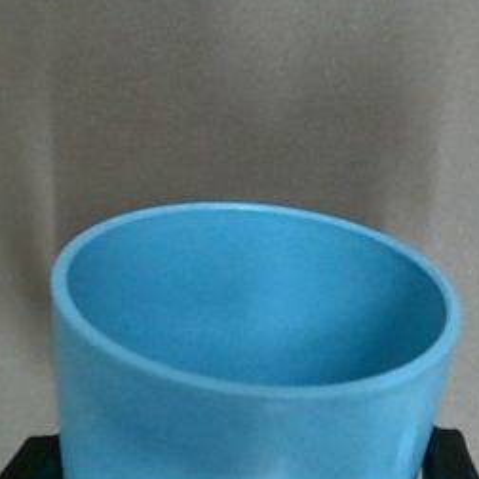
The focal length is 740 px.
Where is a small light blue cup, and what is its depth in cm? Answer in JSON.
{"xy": [253, 350], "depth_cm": 18.2}
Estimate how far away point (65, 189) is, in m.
0.172
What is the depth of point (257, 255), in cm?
17.6
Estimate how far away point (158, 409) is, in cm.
11.6
